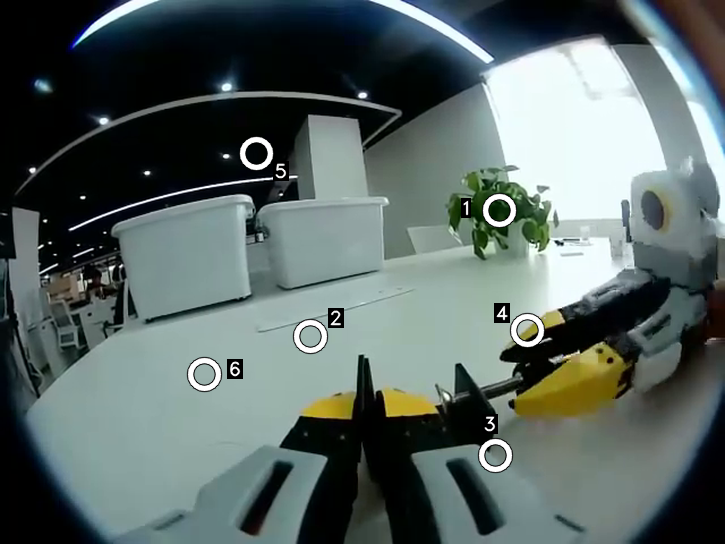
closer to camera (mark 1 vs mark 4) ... Mark 4.
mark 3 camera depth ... 80 millimetres.
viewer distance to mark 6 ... 194 millimetres.
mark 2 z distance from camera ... 291 millimetres.
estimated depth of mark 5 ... 3571 millimetres.
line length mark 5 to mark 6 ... 4526 millimetres.
